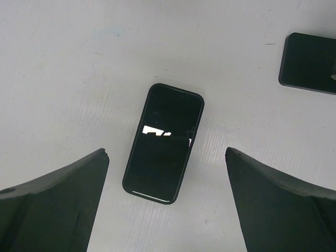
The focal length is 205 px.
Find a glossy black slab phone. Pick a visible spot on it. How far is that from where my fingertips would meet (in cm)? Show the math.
Where the fingertips would meet: pixel (166, 152), depth: about 14.9 cm
Glossy black slab phone: pixel (162, 150), depth: about 26.7 cm
Forward = object depth - fingertip depth = 26.7 - 14.9 = 11.8 cm
Right of the fingertips: about -0.6 cm
Down from the fingertips: about 1.0 cm
Total distance = sqrt(forward^2 + right^2 + down^2) = sqrt(11.8^2 + (-0.6)^2 + 1.0^2) = 11.9 cm
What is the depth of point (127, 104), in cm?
28.0
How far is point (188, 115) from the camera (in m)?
0.267
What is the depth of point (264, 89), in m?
0.277
